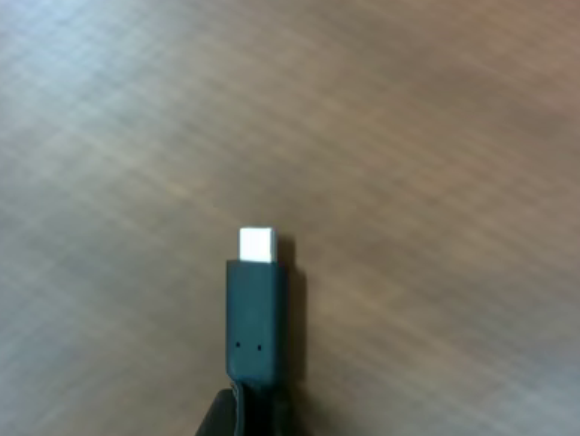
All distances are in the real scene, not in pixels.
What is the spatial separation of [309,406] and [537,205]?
5.8 cm

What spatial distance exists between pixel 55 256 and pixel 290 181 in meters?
0.051

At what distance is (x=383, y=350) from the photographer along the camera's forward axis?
0.312 feet

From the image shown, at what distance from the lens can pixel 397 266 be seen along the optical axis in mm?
95

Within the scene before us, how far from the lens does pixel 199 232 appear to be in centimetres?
9.6

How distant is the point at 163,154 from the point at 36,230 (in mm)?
31

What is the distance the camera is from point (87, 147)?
0.315 feet

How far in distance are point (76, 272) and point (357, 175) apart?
6.0 centimetres

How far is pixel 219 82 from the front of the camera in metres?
0.095

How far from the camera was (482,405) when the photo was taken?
95 millimetres

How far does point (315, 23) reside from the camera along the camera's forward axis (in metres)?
0.094

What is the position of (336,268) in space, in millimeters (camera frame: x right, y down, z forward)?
(9, 10, 95)

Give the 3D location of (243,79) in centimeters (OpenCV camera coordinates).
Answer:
(-0.9, -2.7, 9.5)

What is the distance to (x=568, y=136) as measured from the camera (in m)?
0.093

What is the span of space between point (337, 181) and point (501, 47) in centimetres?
3.9

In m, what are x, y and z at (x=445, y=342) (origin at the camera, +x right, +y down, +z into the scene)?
(0.030, 0.024, 0.095)

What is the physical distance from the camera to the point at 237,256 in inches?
3.76

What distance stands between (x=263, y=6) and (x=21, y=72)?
51 millimetres
